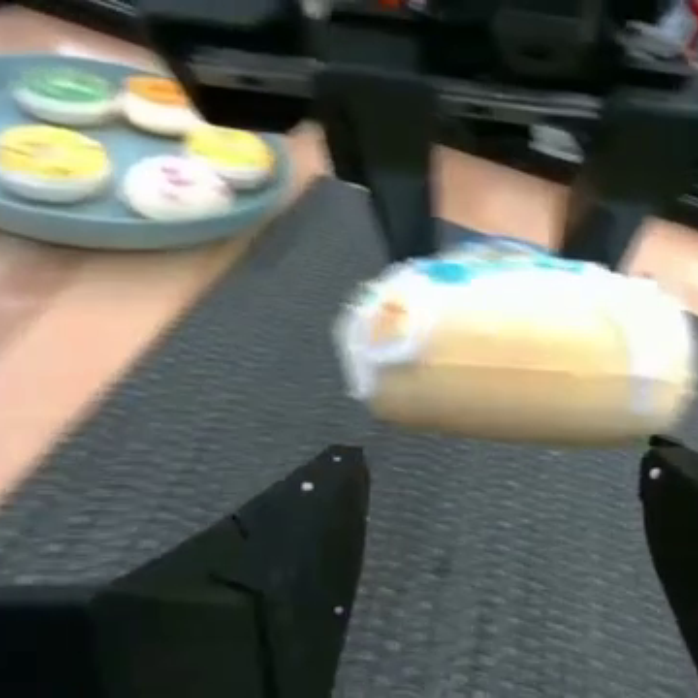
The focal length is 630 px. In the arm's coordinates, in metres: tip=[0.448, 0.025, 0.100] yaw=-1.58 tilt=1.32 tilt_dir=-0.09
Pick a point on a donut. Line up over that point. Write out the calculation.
Donut: pixel (520, 349)
Where the gripper would land: below the picture
Gap right in the picture ≈ -0.005 m
Gap up in the picture ≈ 0.003 m
Picture right, in the arm's axes = (cos(yaw), sin(yaw)) = (cos(-1.58), sin(-1.58)) = (-0.009, -1.000)
Picture up, in the arm's axes = (-sin(yaw), cos(yaw)) = (1.000, -0.009)
Move = gap right × picture right + gap up × picture up = -0.005 × (-0.009, -1.000) + 0.003 × (1.000, -0.009) = (0.003, 0.005) m
Goal = tip + move = (0.448, 0.025) + (0.003, 0.005) = (0.451, 0.030) m
Distance to move = √(0.003² + 0.005²) = 0.006 m
Lined up to begin with (within 0.02 m)? 0.006 < 0.02, so yes
